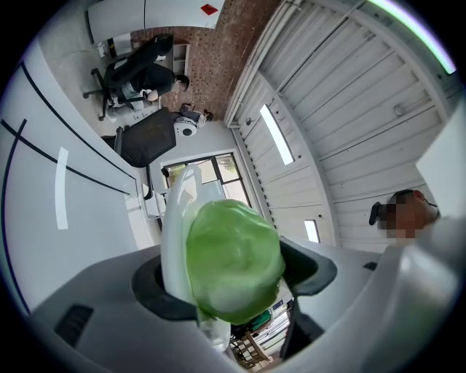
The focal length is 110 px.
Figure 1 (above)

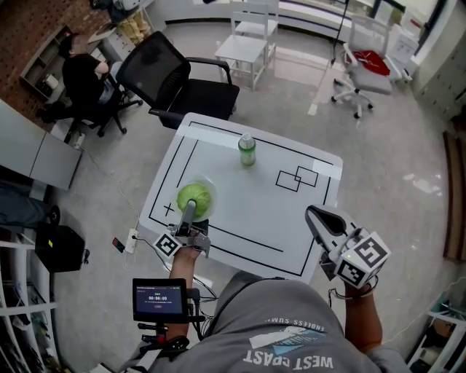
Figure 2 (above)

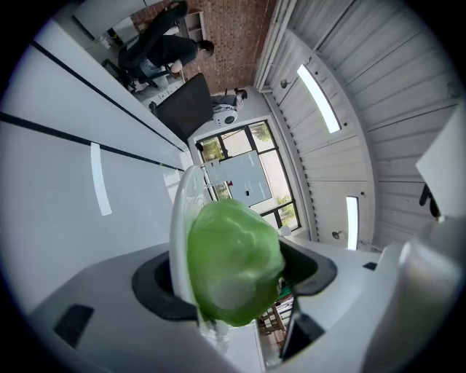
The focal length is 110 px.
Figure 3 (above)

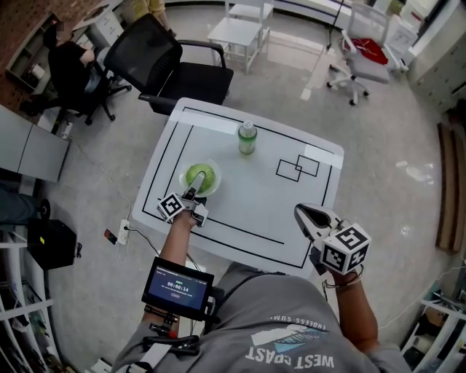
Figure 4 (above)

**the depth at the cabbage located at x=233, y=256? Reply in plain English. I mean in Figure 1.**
8 cm.

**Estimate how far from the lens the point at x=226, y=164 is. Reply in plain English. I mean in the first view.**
Roughly 339 cm.

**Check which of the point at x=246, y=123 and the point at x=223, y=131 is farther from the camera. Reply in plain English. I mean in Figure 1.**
The point at x=223, y=131 is further away.

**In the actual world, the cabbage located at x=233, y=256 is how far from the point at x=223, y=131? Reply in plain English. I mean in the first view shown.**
I get 366 cm.

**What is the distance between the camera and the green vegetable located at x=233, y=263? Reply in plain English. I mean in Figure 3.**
7 cm or so.

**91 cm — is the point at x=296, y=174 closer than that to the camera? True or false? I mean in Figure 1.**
False

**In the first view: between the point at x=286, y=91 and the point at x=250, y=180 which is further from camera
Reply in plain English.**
the point at x=250, y=180

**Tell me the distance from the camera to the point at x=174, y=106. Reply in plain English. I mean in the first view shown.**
Looks like 217 cm.

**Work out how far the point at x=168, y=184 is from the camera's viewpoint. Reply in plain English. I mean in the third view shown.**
Around 21 cm.

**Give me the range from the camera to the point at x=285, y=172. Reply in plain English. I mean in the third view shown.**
I'd say 302 cm.

